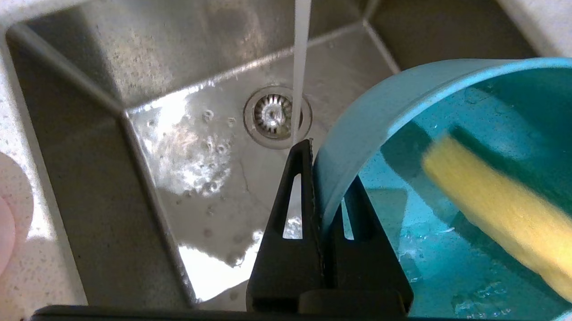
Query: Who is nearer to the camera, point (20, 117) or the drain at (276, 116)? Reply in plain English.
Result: In this photo, of point (20, 117) and the drain at (276, 116), the one closer to the camera is point (20, 117).
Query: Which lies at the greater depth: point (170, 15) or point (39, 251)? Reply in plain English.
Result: Measured from the camera, the farther of point (170, 15) and point (39, 251) is point (170, 15).
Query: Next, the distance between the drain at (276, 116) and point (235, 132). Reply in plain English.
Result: Measured in 3D, the distance from the drain at (276, 116) to point (235, 132) is 3.0 in.
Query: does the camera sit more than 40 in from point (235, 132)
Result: no
